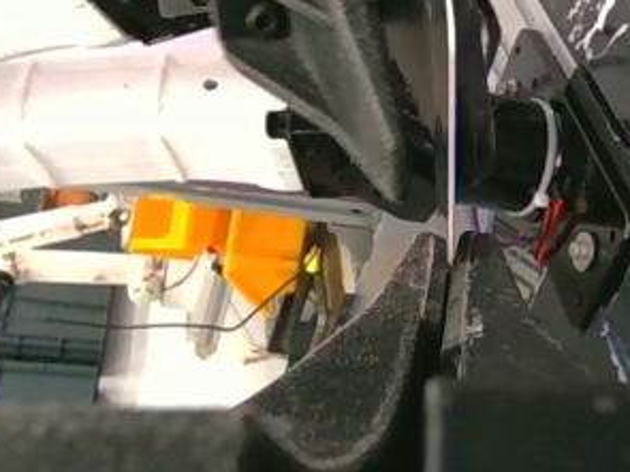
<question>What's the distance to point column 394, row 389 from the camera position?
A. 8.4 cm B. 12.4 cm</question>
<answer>A. 8.4 cm</answer>
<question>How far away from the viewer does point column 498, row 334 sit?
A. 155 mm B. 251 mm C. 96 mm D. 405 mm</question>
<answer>C. 96 mm</answer>
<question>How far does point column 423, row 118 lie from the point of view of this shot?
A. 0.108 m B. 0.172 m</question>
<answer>B. 0.172 m</answer>
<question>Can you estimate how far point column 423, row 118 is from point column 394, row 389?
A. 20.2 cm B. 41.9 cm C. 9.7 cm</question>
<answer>C. 9.7 cm</answer>
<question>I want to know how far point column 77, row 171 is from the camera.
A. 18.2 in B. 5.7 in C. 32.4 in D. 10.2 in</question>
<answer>A. 18.2 in</answer>
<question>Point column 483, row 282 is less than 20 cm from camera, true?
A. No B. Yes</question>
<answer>B. Yes</answer>
